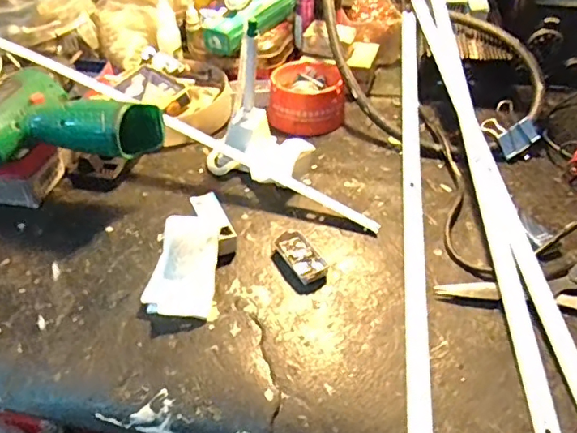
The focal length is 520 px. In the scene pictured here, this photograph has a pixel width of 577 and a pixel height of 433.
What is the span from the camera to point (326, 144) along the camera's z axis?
0.550 metres

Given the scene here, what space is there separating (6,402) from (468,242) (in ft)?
1.197

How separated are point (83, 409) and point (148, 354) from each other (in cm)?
5.1

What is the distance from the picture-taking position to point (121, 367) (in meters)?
0.347

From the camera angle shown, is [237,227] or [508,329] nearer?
[508,329]

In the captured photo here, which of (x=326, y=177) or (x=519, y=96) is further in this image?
(x=519, y=96)

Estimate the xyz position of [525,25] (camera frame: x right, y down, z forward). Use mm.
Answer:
(285, -229, 625)

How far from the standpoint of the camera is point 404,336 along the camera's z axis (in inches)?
14.39

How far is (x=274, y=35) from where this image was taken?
24.53 inches

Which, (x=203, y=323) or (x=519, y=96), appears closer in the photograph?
(x=203, y=323)

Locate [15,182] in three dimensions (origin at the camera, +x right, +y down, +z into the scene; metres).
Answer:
(-0.236, -0.030, 0.451)

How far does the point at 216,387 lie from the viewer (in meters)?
0.336

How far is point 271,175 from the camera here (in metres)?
0.472

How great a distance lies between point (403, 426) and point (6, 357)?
0.883ft

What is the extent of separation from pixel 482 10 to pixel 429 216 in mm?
317

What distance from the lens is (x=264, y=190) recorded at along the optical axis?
19.16 inches

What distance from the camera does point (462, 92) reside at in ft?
1.712

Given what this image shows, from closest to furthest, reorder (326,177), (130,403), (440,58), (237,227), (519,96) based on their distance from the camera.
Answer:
(130,403)
(237,227)
(326,177)
(440,58)
(519,96)

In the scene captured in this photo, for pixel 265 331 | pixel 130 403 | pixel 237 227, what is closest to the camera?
pixel 130 403

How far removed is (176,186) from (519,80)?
436mm

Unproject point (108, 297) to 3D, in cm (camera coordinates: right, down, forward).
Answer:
(-13.5, 6.1, 39.1)

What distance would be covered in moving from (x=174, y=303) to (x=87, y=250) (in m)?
0.107

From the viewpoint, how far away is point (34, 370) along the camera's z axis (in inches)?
13.79
